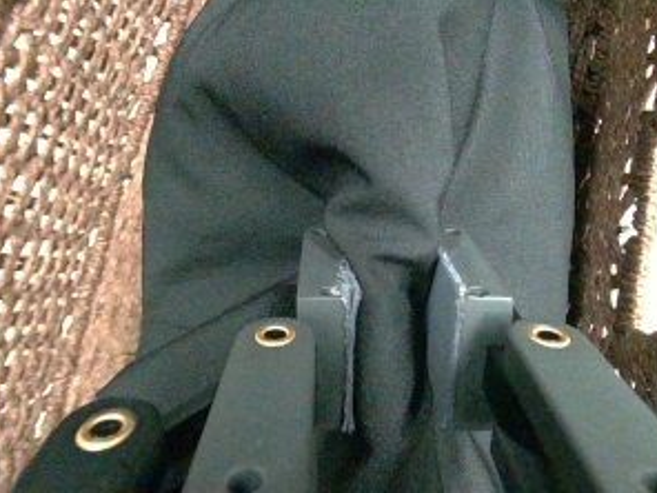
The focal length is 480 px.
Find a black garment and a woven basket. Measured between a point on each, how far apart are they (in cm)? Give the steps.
Black garment: at (365, 107), depth ≈ 8.9 cm
Woven basket: at (5, 300), depth ≈ 20.8 cm
Gap in the image plane ≈ 15.9 cm
Depth gap = 20.8 - 8.9 = 11.9 cm
Distance = √(gap in the image plane² + depth gap²) = √(15.9² + 11.9²) = 19.9 cm
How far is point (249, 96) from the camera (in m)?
0.100
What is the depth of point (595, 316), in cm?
20.3
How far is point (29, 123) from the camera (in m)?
0.201
